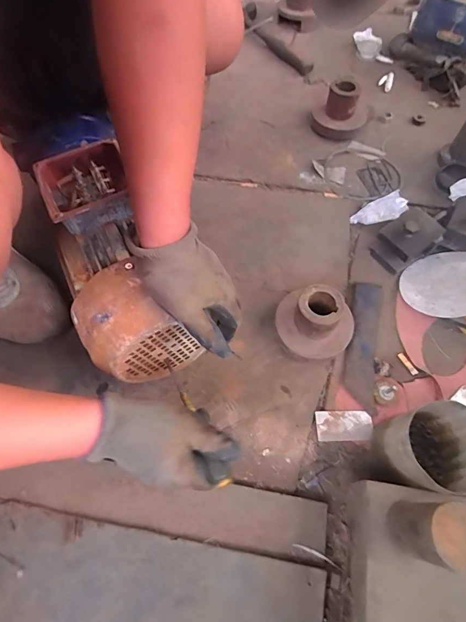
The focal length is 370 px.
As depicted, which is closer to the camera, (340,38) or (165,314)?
(165,314)

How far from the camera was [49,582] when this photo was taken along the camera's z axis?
423mm

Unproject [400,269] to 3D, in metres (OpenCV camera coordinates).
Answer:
(0.280, -0.070, 0.613)

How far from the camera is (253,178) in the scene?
737 mm

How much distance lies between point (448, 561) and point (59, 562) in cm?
40.9

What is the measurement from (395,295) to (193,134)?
0.429 meters

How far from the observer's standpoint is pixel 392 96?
2.943ft

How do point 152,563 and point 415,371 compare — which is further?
point 415,371

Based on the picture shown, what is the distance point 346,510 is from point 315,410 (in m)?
0.128

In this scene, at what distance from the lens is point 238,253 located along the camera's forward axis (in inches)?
25.91

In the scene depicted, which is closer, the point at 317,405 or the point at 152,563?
the point at 152,563

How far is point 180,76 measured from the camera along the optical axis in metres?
0.294

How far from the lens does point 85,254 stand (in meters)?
0.444

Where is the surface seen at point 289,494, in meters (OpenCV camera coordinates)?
(0.073, 0.237, 0.475)

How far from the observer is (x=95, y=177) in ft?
1.491

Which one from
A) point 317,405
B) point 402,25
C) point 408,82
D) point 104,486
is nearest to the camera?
point 104,486

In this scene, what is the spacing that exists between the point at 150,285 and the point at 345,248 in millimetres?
412

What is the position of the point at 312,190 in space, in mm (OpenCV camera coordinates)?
(157, -240, 730)

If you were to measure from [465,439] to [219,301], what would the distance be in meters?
0.338

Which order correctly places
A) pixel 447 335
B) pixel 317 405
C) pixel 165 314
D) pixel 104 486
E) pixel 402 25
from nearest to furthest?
pixel 165 314 → pixel 104 486 → pixel 317 405 → pixel 447 335 → pixel 402 25

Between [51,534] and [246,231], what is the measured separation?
1.743ft

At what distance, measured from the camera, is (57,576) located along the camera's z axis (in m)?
0.425

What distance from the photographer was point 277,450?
0.502 metres
